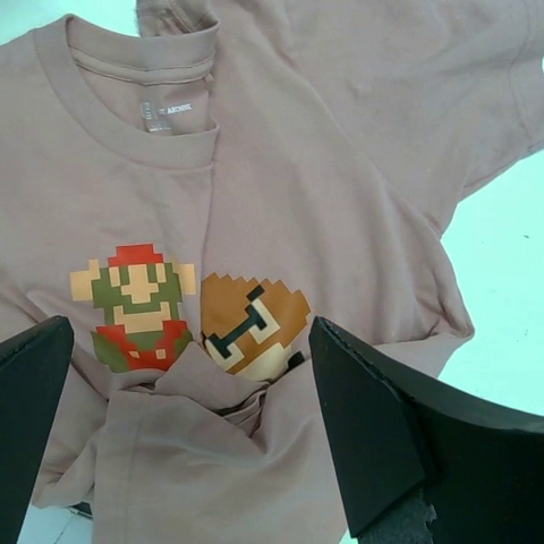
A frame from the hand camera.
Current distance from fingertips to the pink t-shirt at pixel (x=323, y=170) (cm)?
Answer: 21 cm
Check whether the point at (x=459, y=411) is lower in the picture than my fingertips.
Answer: yes
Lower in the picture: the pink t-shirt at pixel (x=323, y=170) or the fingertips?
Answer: the fingertips
